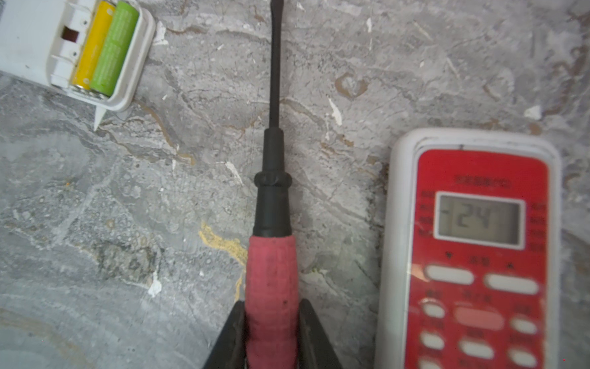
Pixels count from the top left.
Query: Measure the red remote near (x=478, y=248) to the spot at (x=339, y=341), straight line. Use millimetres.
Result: 63 mm
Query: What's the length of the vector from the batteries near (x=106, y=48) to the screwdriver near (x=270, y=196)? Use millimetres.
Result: 109 mm
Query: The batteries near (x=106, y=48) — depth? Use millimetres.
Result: 101 mm
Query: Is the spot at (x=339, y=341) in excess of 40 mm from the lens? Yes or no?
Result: yes
